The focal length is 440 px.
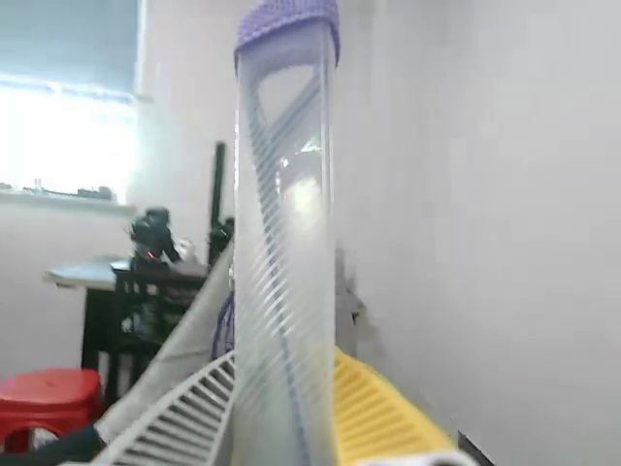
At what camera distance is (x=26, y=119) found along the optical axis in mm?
2428

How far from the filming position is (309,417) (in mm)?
121

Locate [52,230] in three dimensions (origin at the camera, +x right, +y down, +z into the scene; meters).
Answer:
(-1.322, 0.012, 2.372)

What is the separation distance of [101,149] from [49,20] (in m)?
0.78

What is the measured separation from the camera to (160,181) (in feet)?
7.99

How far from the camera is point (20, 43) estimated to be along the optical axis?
2438 millimetres

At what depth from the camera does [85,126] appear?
244.1 centimetres

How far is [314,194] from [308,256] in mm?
18

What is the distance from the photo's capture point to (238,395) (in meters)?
0.13

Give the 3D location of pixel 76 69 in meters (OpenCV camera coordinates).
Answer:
(-1.240, -0.880, 2.455)

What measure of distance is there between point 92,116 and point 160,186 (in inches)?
21.34

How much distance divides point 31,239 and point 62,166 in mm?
423

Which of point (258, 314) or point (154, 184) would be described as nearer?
point (258, 314)

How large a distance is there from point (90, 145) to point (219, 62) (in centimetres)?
84.6

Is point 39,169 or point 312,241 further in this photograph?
point 39,169

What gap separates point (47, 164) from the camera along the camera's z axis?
2.42 m

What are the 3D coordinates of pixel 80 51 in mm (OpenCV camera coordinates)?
(-1219, -977, 2456)

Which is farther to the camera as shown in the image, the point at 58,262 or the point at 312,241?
the point at 58,262

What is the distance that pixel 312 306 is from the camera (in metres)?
0.13

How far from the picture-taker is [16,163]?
7.922 feet

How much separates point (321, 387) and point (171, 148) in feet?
8.13
